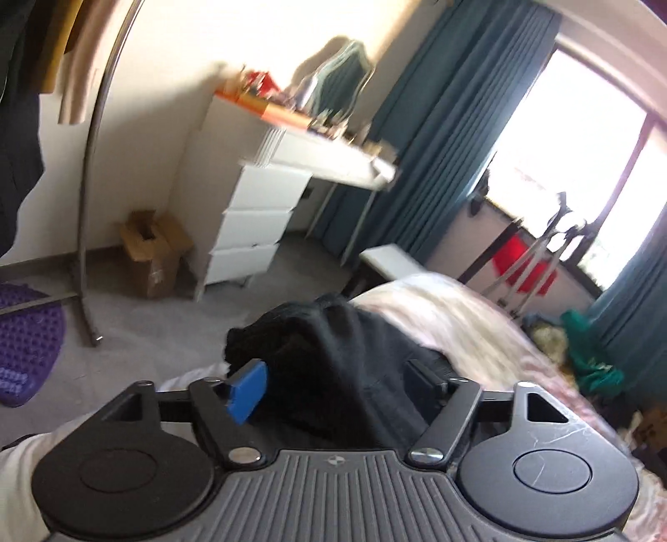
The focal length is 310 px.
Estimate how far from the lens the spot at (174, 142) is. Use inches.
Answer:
Roughly 40.7 in from the viewpoint.
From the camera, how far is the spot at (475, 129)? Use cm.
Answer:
About 165.3 cm.
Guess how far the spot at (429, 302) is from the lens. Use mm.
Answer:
Maybe 683 mm.
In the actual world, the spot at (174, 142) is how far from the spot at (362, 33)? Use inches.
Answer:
Roughly 45.7 in in a straight line.
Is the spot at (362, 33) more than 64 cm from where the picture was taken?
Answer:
Yes.
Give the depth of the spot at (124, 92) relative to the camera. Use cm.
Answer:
I'd say 71.8 cm.
